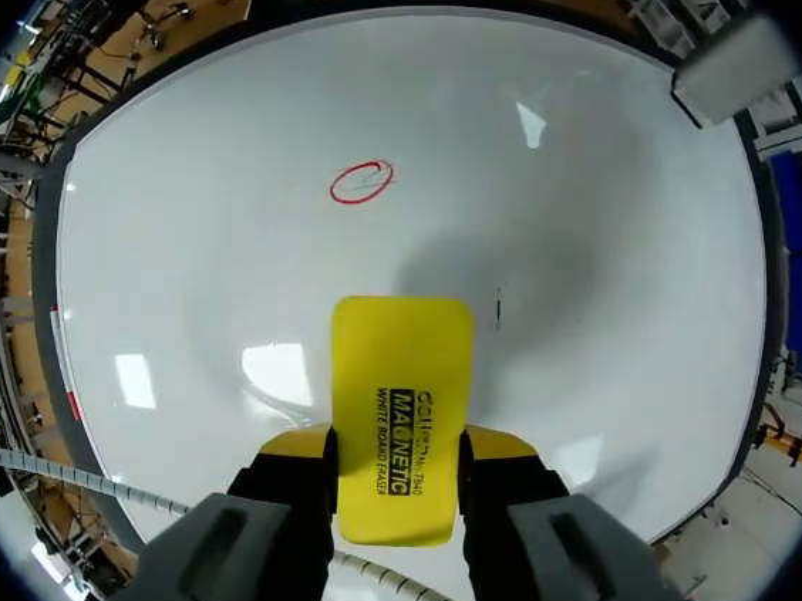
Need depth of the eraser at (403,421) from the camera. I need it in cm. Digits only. 9.0
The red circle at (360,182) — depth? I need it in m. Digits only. 0.162
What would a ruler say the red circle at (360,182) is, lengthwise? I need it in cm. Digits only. 3.9
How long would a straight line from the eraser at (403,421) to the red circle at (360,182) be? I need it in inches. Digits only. 5.1
